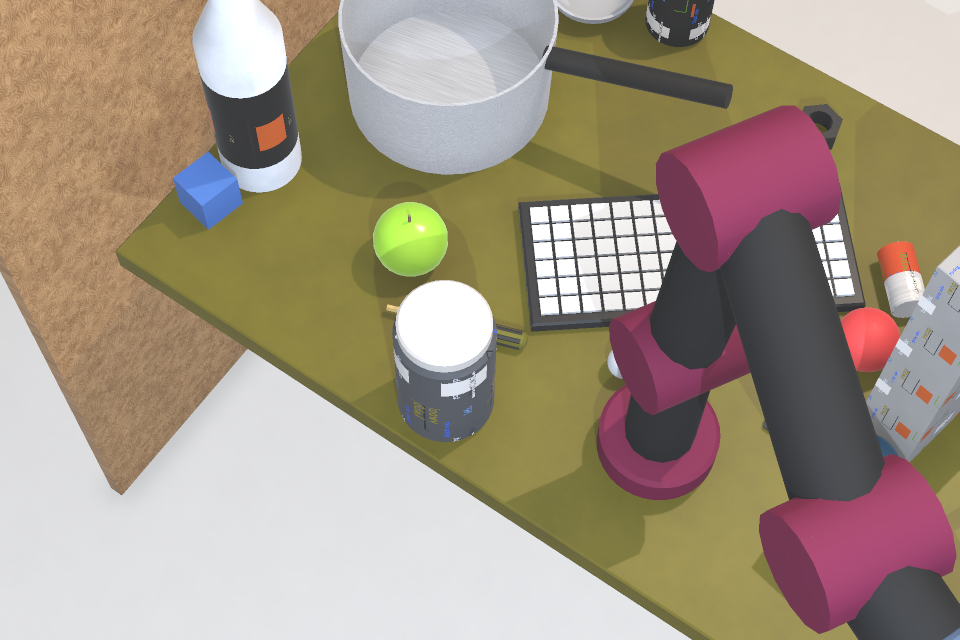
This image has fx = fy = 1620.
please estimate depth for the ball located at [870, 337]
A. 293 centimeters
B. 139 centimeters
B
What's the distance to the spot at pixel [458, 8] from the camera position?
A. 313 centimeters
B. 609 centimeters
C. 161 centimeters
C
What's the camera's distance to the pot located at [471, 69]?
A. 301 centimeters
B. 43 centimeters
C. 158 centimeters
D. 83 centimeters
C
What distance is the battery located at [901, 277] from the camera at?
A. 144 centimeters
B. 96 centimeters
A
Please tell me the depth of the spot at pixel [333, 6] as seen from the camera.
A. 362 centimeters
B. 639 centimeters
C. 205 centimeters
C
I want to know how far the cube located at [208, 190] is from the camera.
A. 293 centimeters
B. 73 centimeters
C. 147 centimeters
C
